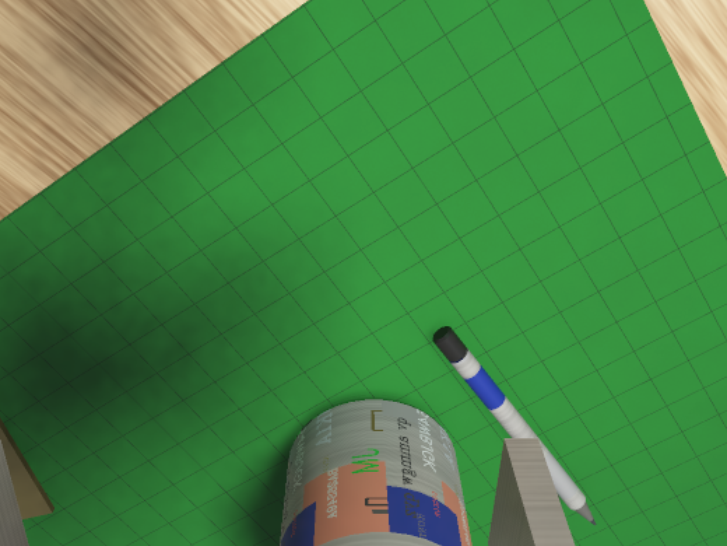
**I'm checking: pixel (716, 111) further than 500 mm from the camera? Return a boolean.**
False

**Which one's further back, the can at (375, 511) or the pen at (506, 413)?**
The pen.

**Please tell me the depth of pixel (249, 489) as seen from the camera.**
350 mm.

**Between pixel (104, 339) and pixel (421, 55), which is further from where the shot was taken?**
Pixel (104, 339).

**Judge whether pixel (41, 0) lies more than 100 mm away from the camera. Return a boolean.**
True

